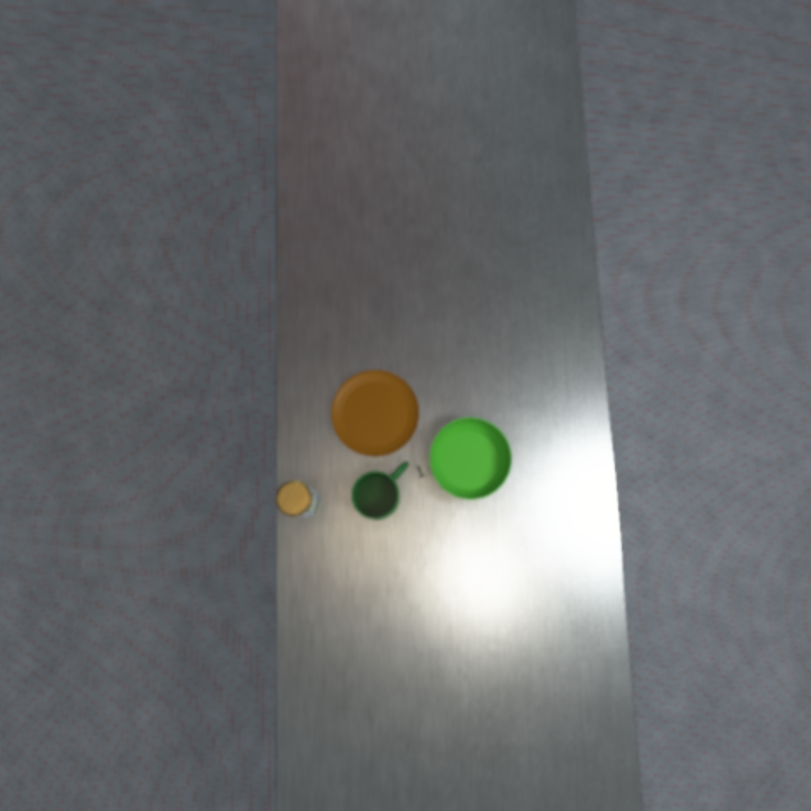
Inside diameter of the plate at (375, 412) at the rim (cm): 14.5 cm
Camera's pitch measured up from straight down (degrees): 10°
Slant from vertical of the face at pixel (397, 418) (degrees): 90°
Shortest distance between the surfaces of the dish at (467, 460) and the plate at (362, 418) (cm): 4.0 cm
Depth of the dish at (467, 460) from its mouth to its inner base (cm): 3.9 cm
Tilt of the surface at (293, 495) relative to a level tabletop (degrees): 0°
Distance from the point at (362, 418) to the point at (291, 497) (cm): 21.2 cm
